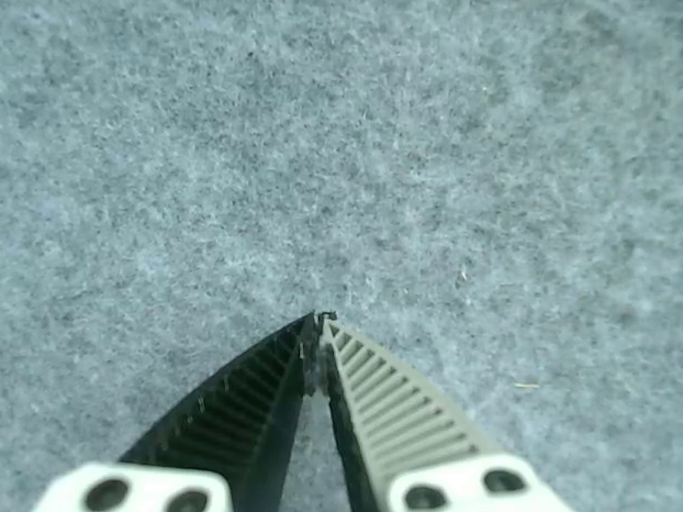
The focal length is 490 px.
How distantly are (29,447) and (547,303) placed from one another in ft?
0.482

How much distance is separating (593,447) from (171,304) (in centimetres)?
11.7

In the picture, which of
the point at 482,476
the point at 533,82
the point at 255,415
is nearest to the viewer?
the point at 482,476

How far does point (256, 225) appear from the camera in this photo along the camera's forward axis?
0.128 metres

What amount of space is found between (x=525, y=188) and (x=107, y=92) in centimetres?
10.8

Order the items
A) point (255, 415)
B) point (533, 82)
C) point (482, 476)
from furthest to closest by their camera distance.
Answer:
point (533, 82) > point (255, 415) > point (482, 476)

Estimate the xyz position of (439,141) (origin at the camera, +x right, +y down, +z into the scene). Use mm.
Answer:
(24, -28, 122)

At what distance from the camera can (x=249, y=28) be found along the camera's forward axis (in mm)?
122

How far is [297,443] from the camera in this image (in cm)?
13.3

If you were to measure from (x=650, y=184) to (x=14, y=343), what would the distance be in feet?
0.558

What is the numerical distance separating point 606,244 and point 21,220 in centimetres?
15.1

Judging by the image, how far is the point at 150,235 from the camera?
0.131 m

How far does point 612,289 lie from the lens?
0.124 m

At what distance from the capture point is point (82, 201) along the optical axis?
13.1 cm

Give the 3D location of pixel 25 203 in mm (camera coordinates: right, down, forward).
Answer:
(-84, -14, 132)

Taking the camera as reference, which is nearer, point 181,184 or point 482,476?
point 482,476

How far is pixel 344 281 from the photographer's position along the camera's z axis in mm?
127

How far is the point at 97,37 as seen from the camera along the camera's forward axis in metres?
0.125

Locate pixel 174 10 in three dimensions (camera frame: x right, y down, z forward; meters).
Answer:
(-0.041, -0.061, 0.123)

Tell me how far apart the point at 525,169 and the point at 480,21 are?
3.7cm

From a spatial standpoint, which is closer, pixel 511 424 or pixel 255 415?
pixel 255 415

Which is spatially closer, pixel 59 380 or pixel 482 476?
pixel 482 476

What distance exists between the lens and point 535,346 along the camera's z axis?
12.6 cm
